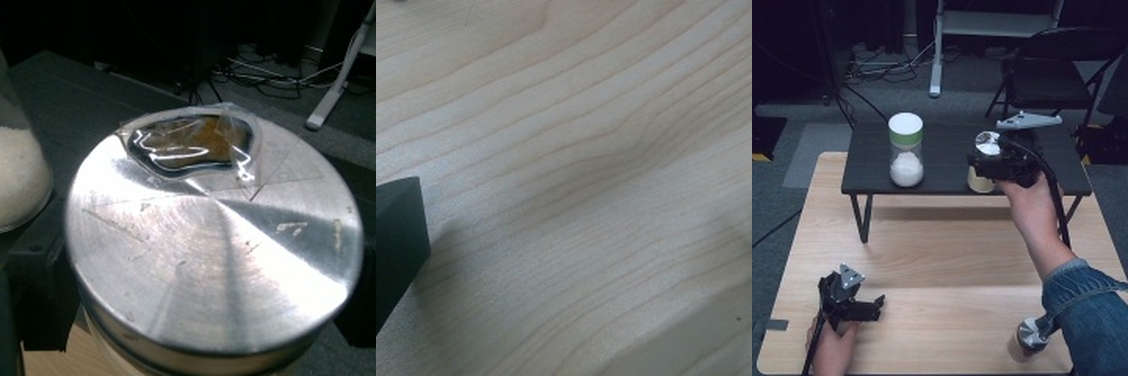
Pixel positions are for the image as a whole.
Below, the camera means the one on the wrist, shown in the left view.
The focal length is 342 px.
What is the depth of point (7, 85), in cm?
15.6
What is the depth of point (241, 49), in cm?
220.8
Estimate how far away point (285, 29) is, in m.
2.022
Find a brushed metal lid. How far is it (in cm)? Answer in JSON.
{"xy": [207, 241], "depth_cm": 6.7}
